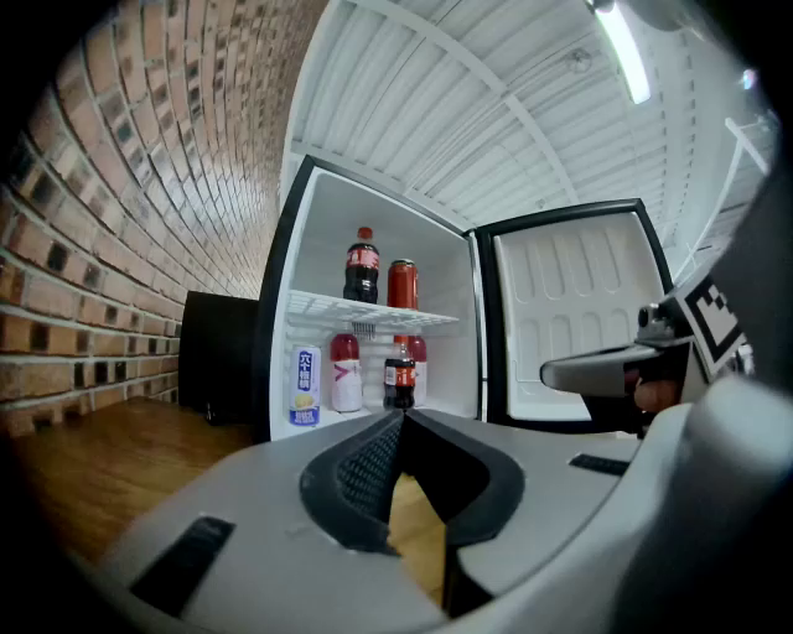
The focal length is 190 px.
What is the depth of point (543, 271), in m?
0.325
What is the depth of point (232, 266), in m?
0.886
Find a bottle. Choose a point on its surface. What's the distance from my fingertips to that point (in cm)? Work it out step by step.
Where the fingertips would meet: at (411, 401), depth: about 11.0 cm
Bottle: at (362, 269), depth: about 31.9 cm
Ahead = object depth - fingertip depth = 31.9 - 11.0 = 20.9 cm
Right of the fingertips: about -7.2 cm
Down from the fingertips: about -13.4 cm
Straight-line distance = sqrt(ahead^2 + right^2 + down^2) = sqrt(20.9^2 + (-7.2)^2 + (-13.4)^2) = 25.8 cm
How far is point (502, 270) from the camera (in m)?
0.357
